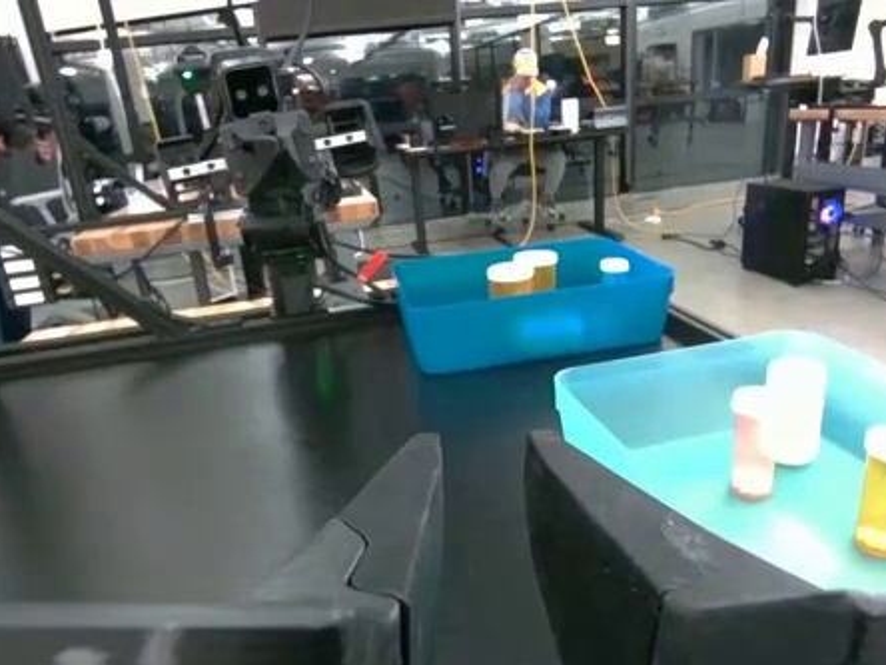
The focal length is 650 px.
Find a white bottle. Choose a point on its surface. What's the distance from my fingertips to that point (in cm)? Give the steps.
Where the fingertips would meet: pixel (495, 465), depth ≈ 10.9 cm
White bottle: pixel (793, 372), depth ≈ 39.5 cm
Ahead = object depth − fingertip depth = 39.5 − 10.9 = 28.6 cm
Right of the fingertips ≈ 21.1 cm
Down from the fingertips ≈ -0.8 cm
Total distance = √(ahead² + right² + down²) = √(28.6² + 21.1² + (-0.8)²) = 35.6 cm
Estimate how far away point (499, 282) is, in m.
0.630
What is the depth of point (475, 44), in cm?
467.3
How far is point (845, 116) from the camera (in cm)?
311.0
